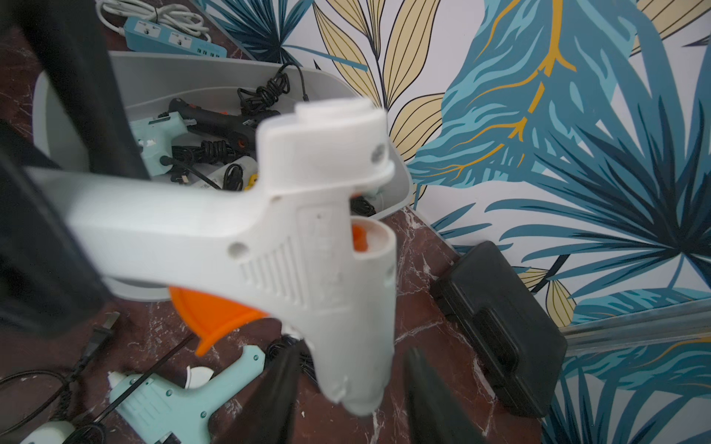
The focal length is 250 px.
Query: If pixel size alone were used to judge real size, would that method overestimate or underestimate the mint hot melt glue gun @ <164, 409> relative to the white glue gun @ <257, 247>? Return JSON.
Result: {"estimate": "underestimate"}
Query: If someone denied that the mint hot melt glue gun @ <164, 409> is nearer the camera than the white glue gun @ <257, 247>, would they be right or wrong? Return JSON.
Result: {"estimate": "right"}
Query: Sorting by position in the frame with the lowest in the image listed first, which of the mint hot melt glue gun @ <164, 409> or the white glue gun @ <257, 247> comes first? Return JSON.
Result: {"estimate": "the mint hot melt glue gun"}
